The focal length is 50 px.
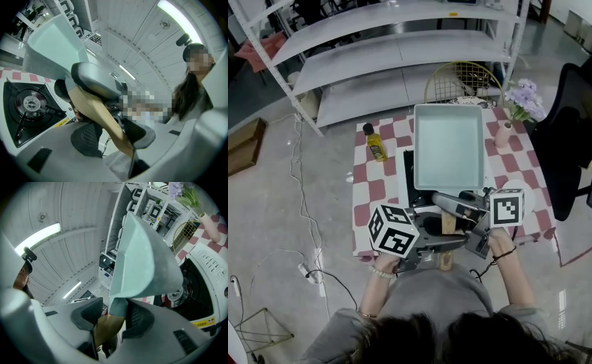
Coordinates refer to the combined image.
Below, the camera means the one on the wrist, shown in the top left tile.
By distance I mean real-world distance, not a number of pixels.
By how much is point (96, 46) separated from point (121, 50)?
2.32 meters

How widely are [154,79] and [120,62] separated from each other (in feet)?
7.36

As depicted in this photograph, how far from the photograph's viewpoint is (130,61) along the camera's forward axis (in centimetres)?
247.0

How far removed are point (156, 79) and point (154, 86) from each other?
0.63m

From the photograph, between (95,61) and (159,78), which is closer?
(159,78)

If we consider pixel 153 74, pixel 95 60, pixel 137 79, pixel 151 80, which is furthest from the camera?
pixel 95 60

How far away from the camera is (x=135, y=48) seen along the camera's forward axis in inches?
61.12

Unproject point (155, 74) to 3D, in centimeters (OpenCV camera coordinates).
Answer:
(162.6, -66.8, 172.8)

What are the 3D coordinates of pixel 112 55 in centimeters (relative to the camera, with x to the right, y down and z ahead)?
(-11.4, -233.3, 313.8)

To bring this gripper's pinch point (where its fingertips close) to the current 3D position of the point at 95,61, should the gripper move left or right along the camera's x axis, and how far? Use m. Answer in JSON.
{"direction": "left", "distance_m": 1.596}

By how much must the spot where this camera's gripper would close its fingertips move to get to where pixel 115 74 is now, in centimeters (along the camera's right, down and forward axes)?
(12.7, -162.6, 477.2)

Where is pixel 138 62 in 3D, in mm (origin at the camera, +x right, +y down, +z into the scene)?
(1128, -1316, 2182)

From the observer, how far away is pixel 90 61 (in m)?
4.19

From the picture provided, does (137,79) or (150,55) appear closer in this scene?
(150,55)

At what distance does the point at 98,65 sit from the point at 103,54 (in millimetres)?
1113

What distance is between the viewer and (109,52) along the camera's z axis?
2919 mm

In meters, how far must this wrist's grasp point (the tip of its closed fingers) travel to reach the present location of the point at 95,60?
5.24

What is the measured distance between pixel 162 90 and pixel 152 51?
209.4cm

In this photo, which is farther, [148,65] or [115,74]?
[115,74]

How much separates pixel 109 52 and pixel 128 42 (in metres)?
1.81

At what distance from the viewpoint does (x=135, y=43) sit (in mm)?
1440

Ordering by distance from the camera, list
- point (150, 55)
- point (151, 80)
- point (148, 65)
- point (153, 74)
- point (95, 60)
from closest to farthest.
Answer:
point (150, 55), point (148, 65), point (153, 74), point (151, 80), point (95, 60)

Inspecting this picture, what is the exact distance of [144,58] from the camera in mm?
1610

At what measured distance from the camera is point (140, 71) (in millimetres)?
2608

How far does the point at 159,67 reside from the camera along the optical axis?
5.035 ft

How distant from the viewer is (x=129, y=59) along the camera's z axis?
8.079 feet
